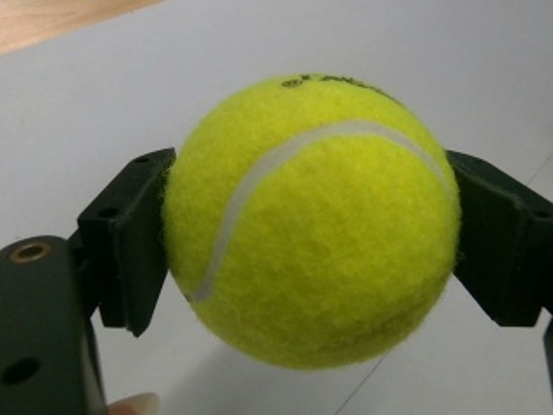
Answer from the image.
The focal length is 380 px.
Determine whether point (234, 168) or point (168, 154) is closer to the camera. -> point (234, 168)
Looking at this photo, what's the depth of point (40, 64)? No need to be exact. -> 0.25 m
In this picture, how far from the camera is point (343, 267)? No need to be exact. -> 0.07 m
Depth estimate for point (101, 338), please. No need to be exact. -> 0.16 m
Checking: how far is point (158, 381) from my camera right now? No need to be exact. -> 0.16 m
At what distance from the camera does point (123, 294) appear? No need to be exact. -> 0.08 m
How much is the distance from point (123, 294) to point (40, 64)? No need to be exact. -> 0.24 m
